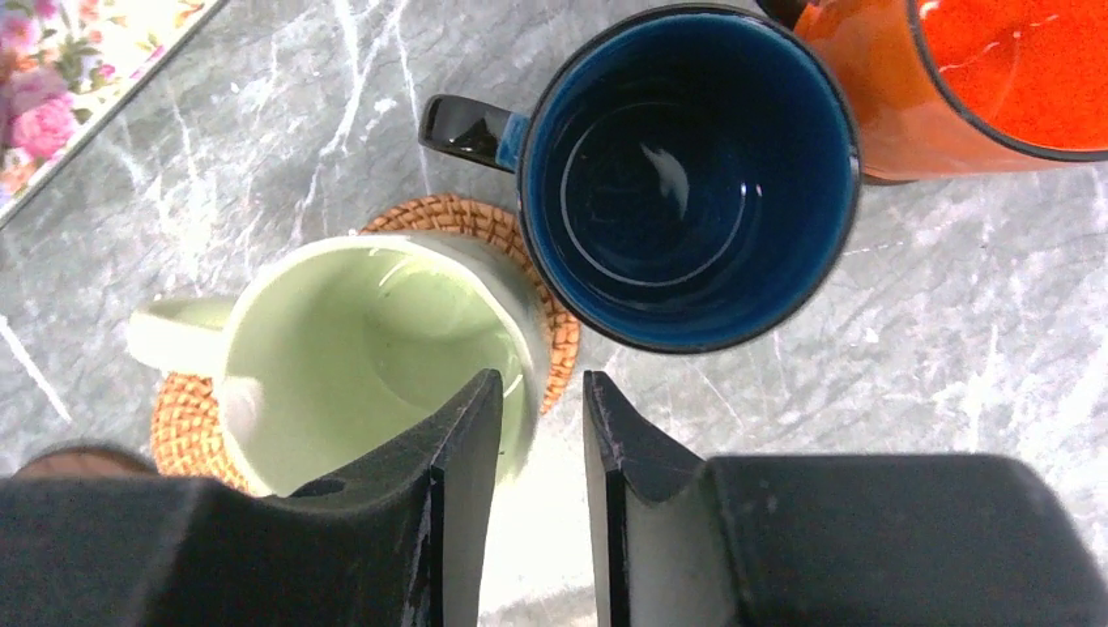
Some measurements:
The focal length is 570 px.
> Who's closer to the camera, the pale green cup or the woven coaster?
I'd say the pale green cup.
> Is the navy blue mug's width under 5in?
Yes
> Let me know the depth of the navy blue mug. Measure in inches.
That's 9in.
